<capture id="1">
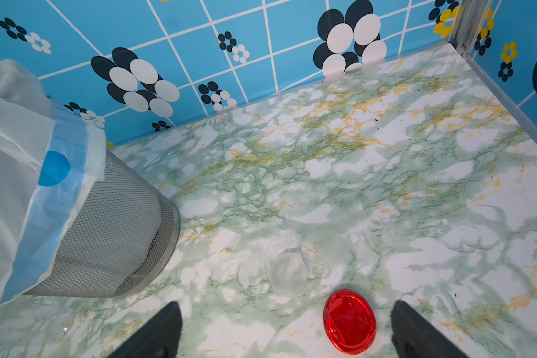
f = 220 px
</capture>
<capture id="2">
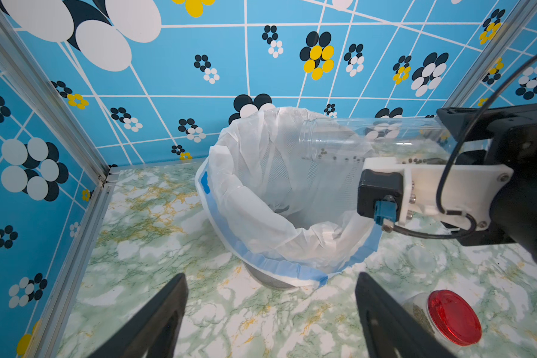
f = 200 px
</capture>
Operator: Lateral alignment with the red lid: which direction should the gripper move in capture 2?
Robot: right
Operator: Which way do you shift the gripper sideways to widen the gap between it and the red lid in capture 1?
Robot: left
